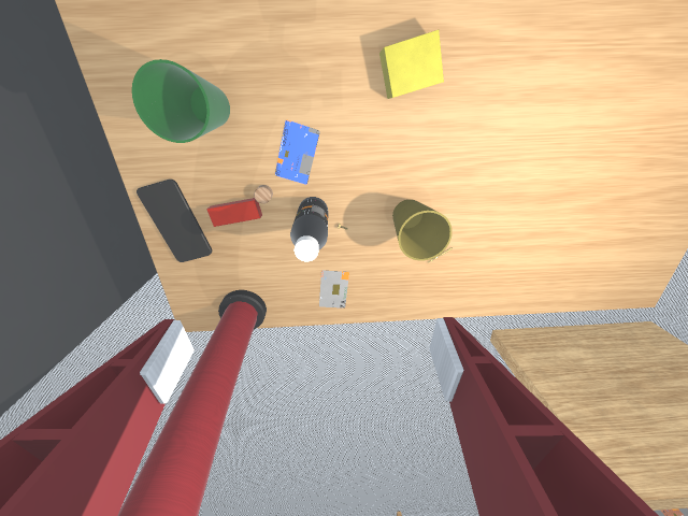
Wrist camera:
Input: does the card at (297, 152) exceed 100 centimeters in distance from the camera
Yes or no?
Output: No
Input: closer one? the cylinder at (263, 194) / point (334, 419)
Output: The cylinder at (263, 194)
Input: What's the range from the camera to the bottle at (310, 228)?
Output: 37.2 centimeters
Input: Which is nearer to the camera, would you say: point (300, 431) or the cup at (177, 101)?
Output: The cup at (177, 101)
